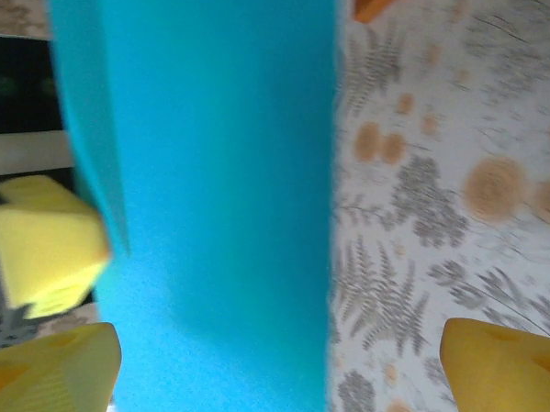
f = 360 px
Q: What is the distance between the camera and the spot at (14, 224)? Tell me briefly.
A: Close to 4.3 inches.
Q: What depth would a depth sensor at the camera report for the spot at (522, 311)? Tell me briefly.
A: Looks like 8.0 inches.
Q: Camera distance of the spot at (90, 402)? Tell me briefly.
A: Somewhere near 3.2 inches.
